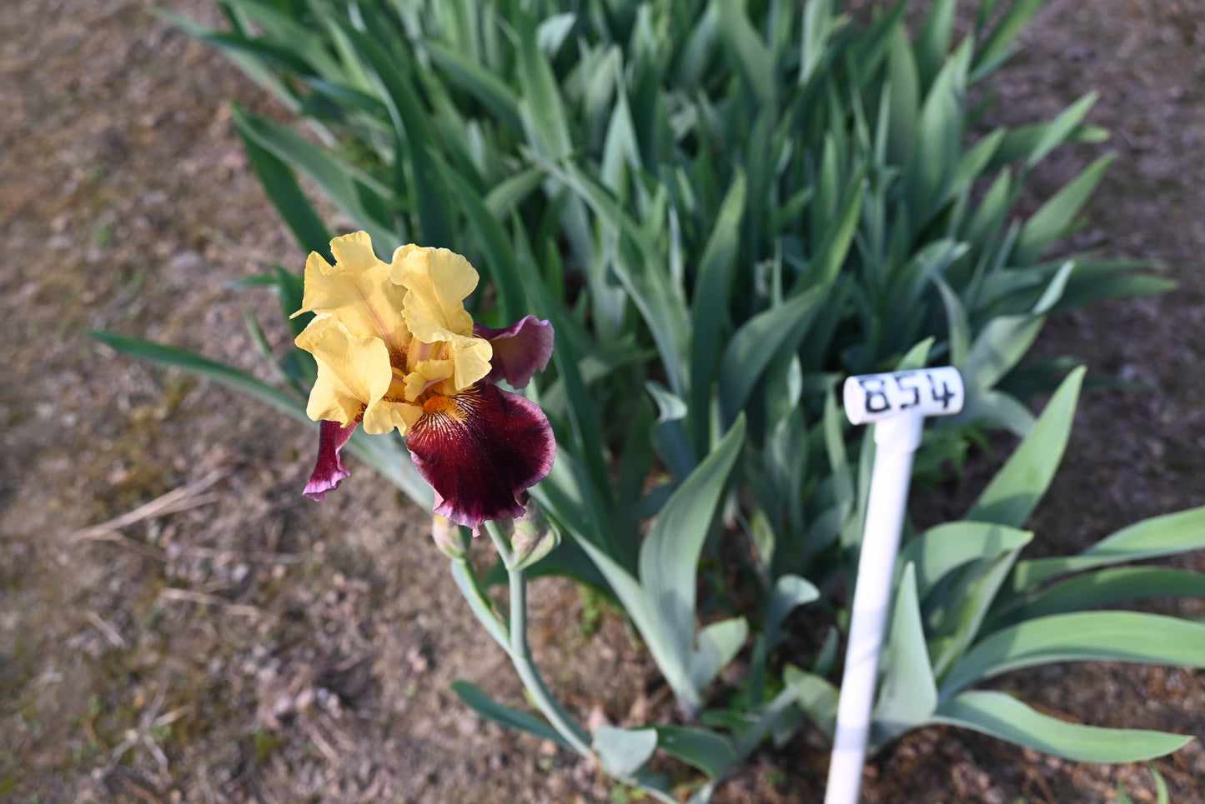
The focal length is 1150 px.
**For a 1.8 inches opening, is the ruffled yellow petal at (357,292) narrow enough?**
no

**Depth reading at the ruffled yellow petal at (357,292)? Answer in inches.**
20.0 inches

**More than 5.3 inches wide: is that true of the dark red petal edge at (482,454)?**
no

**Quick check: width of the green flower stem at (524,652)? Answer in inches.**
0.4 inches

